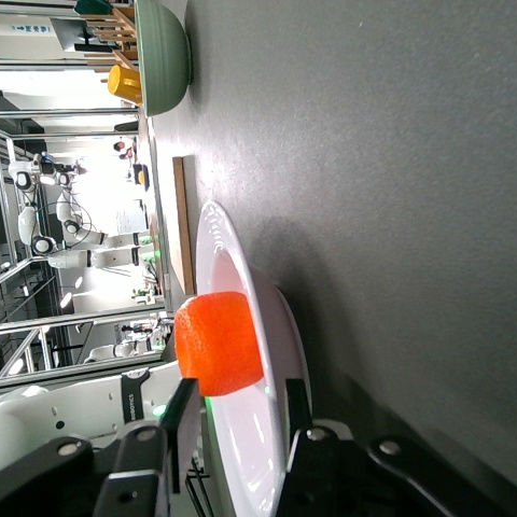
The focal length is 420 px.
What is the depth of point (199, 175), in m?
0.519
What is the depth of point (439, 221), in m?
0.113
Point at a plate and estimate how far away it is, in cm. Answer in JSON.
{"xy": [259, 458], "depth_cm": 27.8}
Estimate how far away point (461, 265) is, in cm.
10.7
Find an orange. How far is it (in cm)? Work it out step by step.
Position in the image: (222, 343)
Edge pixels: (204, 294), (227, 393)
Apparent size = sqrt((227 - 204)**2 + (393 - 294)**2) = 102 px
Real size ~ 5.4 cm
Distance from the camera = focal length * real size / apparent size = 420 * 5.4 / 102 = 22.2 cm
